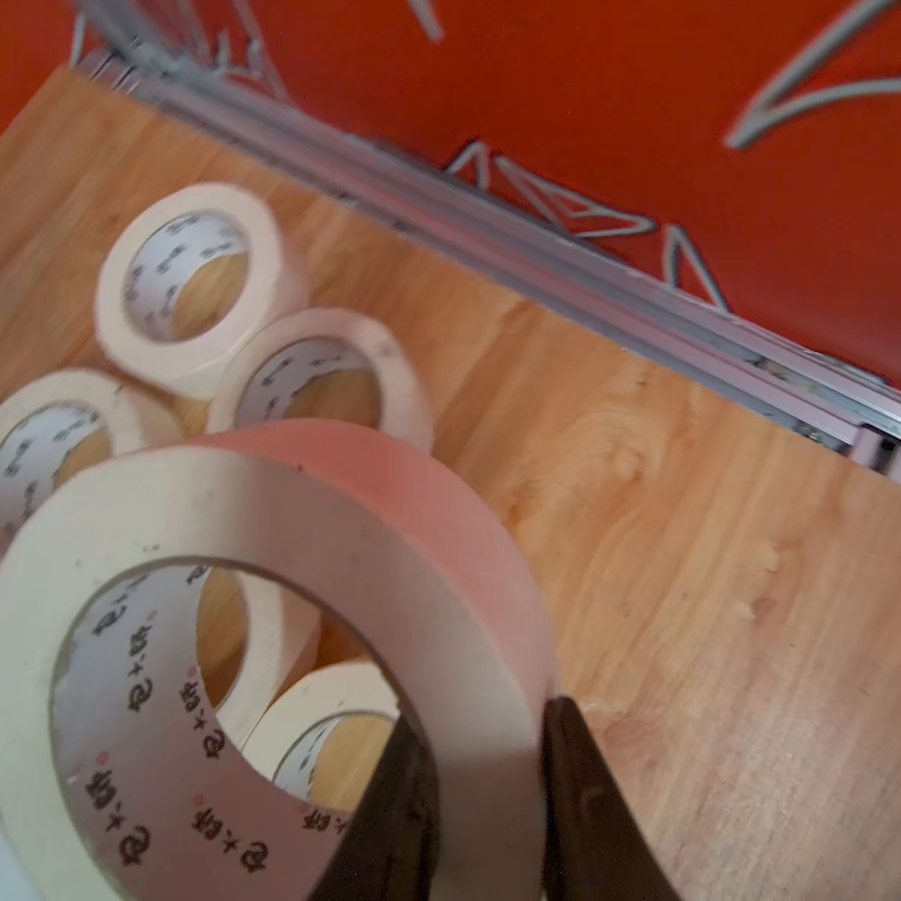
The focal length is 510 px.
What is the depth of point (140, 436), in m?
0.27
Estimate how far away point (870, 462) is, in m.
0.26
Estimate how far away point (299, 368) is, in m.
0.29
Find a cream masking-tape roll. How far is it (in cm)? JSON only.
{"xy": [206, 223], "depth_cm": 31.7}
